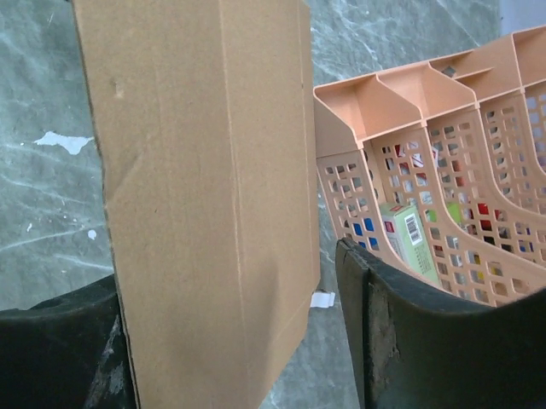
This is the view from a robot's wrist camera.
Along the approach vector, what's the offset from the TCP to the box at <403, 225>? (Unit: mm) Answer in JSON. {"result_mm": 124}
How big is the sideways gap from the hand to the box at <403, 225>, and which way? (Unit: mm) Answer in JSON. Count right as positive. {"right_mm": 133}
